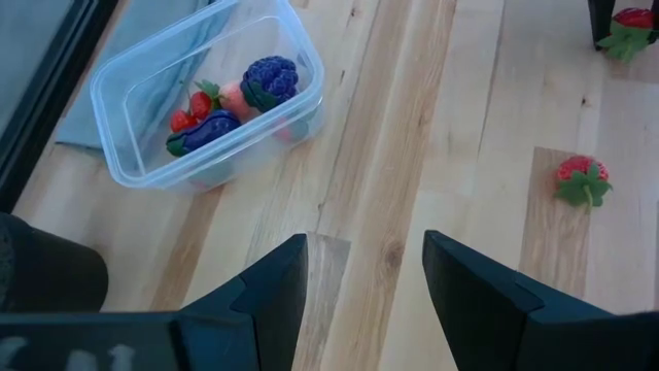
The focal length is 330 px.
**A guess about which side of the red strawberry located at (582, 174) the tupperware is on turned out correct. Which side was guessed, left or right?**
left

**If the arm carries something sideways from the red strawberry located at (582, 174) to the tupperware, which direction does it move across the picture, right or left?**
left

